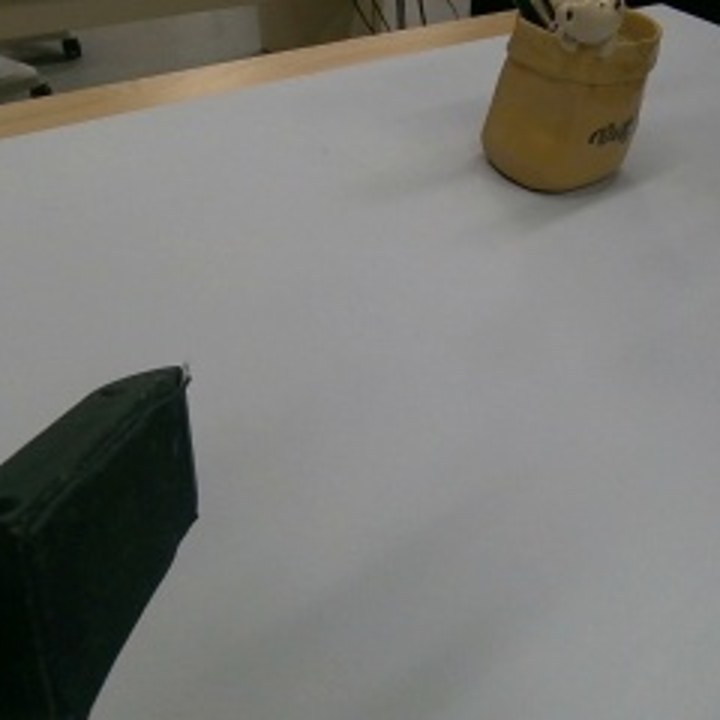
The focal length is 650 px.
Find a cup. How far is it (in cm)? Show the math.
Pixel: (571, 97)
Opposite edges: (501, 75), (636, 115)
Size in the image = sqrt((636 - 501)^2 + (115 - 75)^2) = 141 px
Real size: about 7.3 cm
Depth = focal length * real size / size in the image = 650 * 7.3 / 141 = 33.7 cm
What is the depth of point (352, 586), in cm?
18.3
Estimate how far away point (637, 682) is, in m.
0.170
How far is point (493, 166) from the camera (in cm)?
37.0
